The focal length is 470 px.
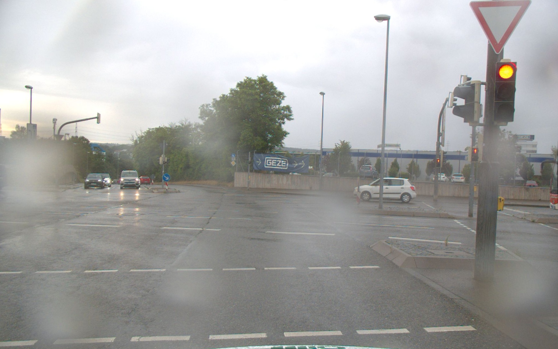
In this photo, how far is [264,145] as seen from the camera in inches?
2000

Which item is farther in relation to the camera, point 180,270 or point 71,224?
point 71,224

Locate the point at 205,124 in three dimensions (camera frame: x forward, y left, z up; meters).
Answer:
(66.60, 11.17, 6.40)

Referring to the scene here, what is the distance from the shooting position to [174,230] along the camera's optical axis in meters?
12.2

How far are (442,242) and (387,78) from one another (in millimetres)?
10969

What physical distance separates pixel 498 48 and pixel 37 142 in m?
39.5

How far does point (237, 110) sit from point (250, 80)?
5.99 metres

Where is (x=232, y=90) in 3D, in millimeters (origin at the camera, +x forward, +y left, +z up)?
(53895, 5918, 8926)

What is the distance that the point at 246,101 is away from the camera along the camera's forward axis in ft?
154

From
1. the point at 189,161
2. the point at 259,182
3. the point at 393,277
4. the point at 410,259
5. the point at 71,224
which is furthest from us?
the point at 189,161

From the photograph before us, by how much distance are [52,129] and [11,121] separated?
302 centimetres

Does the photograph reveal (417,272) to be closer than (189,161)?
Yes

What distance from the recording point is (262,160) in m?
45.2

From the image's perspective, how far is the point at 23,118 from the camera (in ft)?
126

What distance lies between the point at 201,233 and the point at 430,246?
17.9 feet

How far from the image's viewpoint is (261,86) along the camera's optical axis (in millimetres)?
49702

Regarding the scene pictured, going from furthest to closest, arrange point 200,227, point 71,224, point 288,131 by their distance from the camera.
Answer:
point 288,131
point 71,224
point 200,227

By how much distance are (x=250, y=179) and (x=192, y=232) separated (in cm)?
3418

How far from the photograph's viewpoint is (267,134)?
165ft

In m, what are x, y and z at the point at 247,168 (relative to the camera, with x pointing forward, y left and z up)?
(49.48, 3.85, 0.32)

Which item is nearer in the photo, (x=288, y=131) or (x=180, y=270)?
(x=180, y=270)

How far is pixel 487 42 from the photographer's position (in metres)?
6.87

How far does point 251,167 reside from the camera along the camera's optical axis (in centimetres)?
4938
